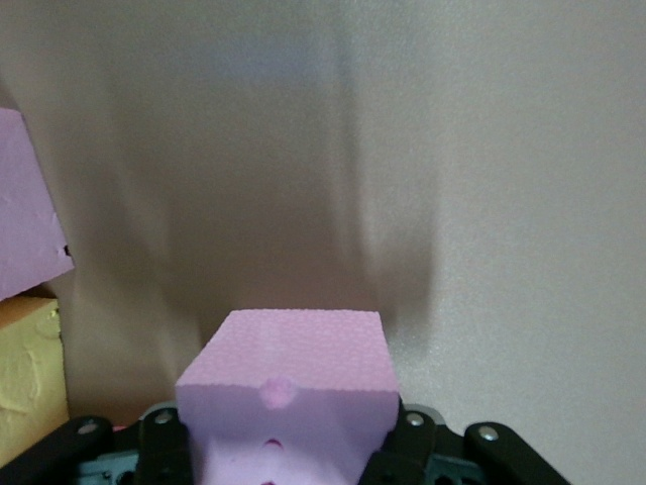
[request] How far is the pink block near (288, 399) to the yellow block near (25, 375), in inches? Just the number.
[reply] 4.5
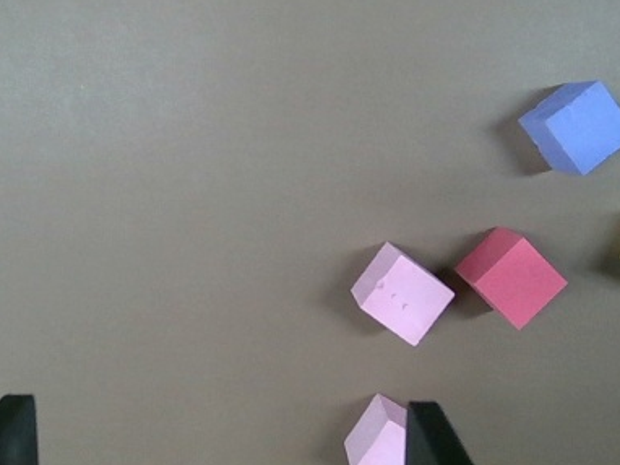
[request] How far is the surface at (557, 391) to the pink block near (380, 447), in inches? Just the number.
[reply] 7.9
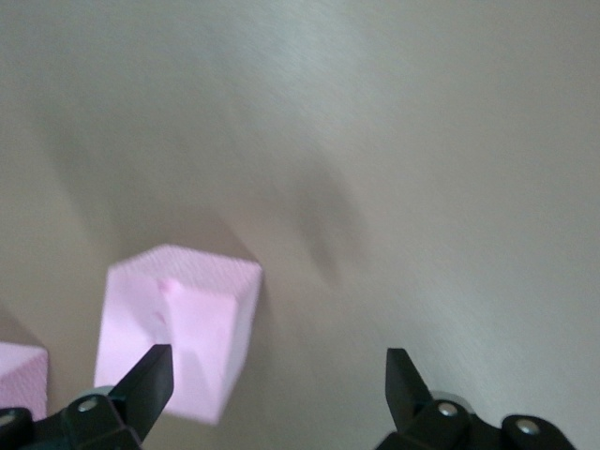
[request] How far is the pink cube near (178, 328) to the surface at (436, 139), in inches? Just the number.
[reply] 6.5
